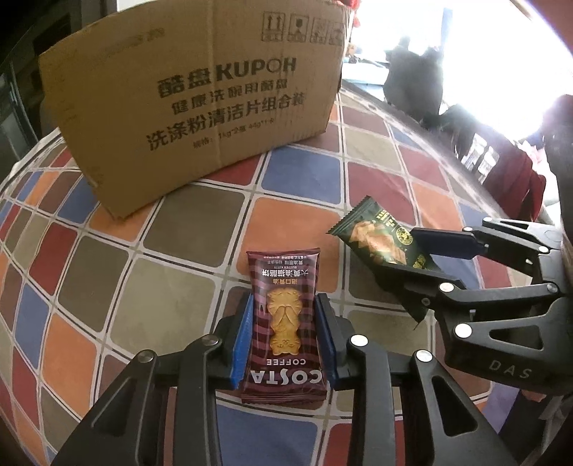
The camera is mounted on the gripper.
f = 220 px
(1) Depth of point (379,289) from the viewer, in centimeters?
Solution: Roughly 14.2 centimeters
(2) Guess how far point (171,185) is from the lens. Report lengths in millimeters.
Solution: Roughly 155 millimeters
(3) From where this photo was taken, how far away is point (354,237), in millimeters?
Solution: Roughly 130 millimeters
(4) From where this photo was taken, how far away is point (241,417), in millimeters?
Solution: Roughly 94 millimeters
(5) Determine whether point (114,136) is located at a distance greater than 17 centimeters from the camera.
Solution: No
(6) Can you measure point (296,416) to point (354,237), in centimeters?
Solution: Roughly 11.3 centimeters
